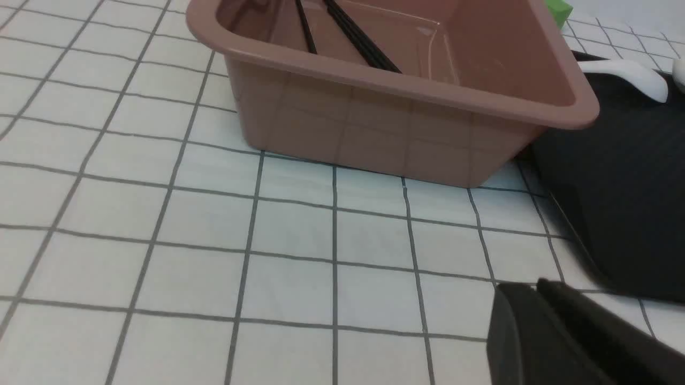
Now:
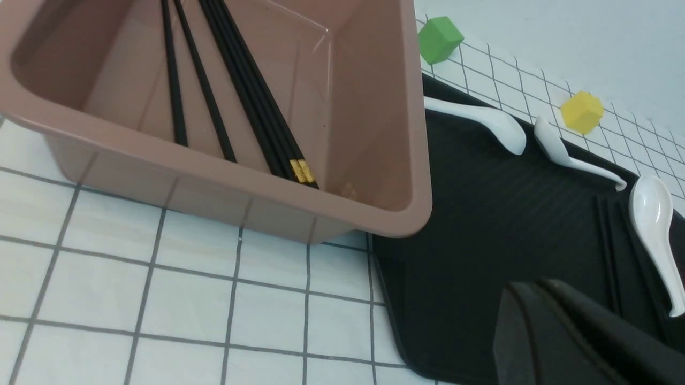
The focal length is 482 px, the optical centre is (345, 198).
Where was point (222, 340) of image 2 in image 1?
[411, 267]
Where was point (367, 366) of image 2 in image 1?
hidden
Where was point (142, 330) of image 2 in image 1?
[339, 259]
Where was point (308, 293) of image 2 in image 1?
[480, 229]
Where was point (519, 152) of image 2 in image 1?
[663, 99]
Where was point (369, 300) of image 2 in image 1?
[545, 233]
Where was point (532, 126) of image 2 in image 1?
[670, 74]
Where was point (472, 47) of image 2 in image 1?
[580, 22]
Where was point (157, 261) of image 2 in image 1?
[338, 205]
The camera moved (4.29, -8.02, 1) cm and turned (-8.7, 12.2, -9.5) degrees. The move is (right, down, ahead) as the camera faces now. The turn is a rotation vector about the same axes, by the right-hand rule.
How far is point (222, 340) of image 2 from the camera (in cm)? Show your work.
Same point in image 1: (411, 267)
Lens distortion: small
Corrected for the turn = (411, 267) rotated by (8.7, -12.2, 9.5) degrees = (302, 195)
Parallax in y = 195 − 340 = -145 px
Pixels from centre = 195 − 198 = -3 px
Depth = (focal length × move down − pixels from centre × move ahead) / parallax = (482 × (-8.02) − (-3) × 1) / (-145) = (-3865.64 − (-3)) / (-145) = -3862.64 / (-145) = 26.6 cm
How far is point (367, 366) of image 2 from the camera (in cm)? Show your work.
Same point in image 1: hidden, so can't triangulate
Estimated depth ≈ 30.2 cm
